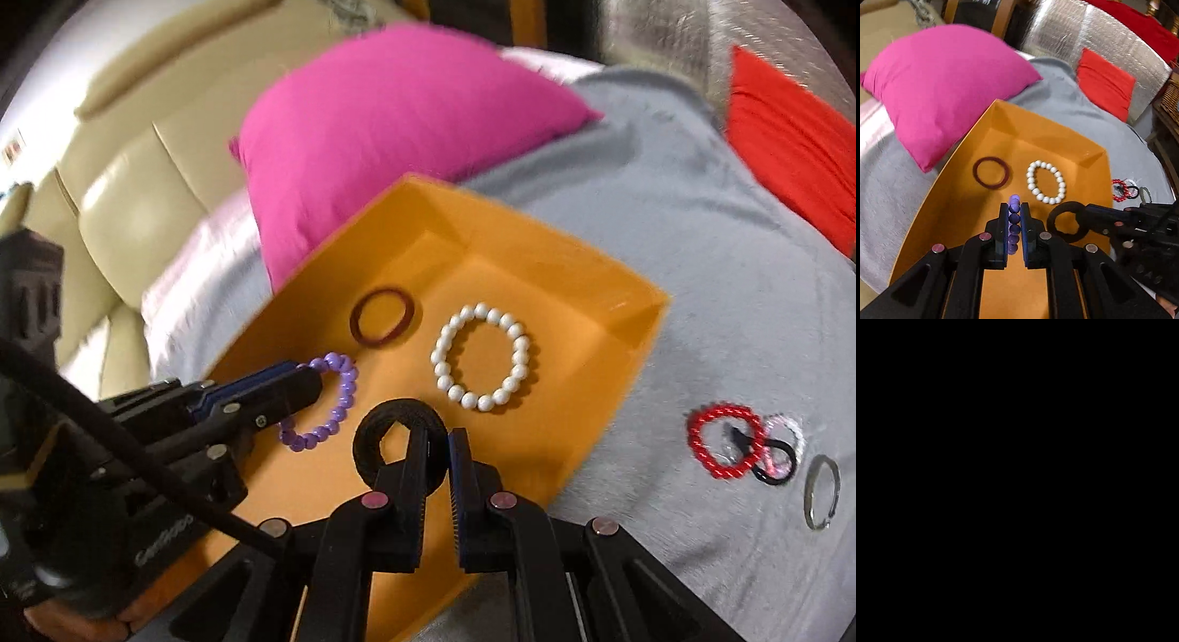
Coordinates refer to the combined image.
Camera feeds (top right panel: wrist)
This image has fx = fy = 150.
[request] Find the real distance, not the image one, between the orange tray at (1061, 137) and the pink cushion at (943, 81). Use a full sentence.
[reply] In the real scene, the orange tray at (1061, 137) and the pink cushion at (943, 81) are separated by 20.0 cm, point to point.
[request] Find the real distance, not the image one, between pixel (1093, 185) and pixel (989, 153). Use a full sentence.
[reply] In the real scene, pixel (1093, 185) and pixel (989, 153) are separated by 17.0 cm, point to point.
[request] Find the real distance, not the image one, between pixel (1028, 140) and pixel (1085, 222). Use a full sentence.
[reply] In the real scene, pixel (1028, 140) and pixel (1085, 222) are separated by 17.1 cm, point to point.
[request] Find the real distance, not the image one, between pixel (989, 276) and pixel (988, 145). Use a full sentence.
[reply] In the real scene, pixel (989, 276) and pixel (988, 145) are separated by 18.5 cm, point to point.
[request] Give me the depth of the orange tray at (1061, 137). Use a full sentence.
[reply] The camera is separated from the orange tray at (1061, 137) by 23.3 cm.
[request] Along the viewing direction, how far away is the pink cushion at (943, 81)? Use a full sentence.
[reply] The picture puts the pink cushion at (943, 81) at a depth of 17.9 cm.
